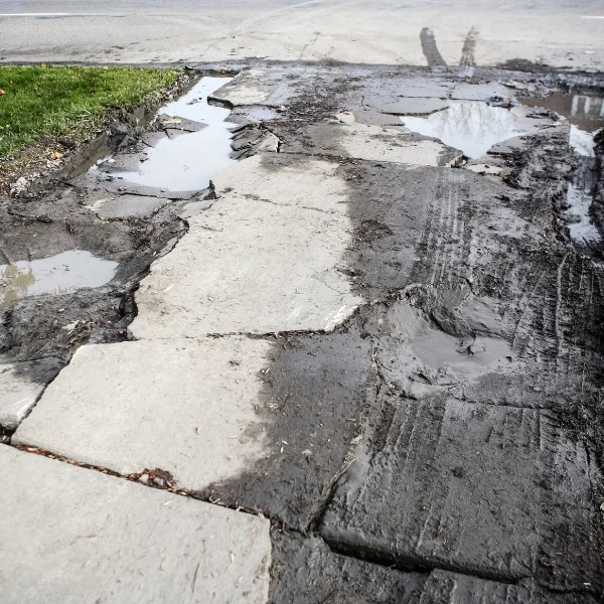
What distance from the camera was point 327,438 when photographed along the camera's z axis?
2.76 m

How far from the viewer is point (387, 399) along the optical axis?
9.94ft

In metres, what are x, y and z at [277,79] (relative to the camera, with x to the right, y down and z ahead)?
(-0.34, -3.06, 8.35)

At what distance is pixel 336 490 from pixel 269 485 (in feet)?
0.92

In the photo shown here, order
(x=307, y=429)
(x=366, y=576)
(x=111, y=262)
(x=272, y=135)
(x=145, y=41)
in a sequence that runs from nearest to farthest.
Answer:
1. (x=366, y=576)
2. (x=307, y=429)
3. (x=111, y=262)
4. (x=272, y=135)
5. (x=145, y=41)

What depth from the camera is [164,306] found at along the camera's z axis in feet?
11.9

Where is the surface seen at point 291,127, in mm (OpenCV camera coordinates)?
(-114, -1881, 6555)

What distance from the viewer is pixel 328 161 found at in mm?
5648

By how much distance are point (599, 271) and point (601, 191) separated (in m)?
1.53

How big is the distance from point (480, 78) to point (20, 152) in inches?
235

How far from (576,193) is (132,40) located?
8421 mm

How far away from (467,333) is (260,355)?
125 cm

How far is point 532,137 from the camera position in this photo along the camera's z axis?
20.9 feet

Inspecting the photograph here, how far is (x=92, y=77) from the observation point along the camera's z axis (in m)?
8.13

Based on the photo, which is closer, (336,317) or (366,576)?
(366,576)

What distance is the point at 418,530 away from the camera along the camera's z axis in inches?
93.0

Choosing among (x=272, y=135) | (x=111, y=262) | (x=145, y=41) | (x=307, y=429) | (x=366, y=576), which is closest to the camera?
(x=366, y=576)

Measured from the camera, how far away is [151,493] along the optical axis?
2.48 meters

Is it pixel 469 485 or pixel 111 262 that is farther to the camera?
pixel 111 262

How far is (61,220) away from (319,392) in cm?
292

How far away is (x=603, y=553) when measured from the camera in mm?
2277

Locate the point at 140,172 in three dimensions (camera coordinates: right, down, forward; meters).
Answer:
(-1.55, -1.24, 5.85)
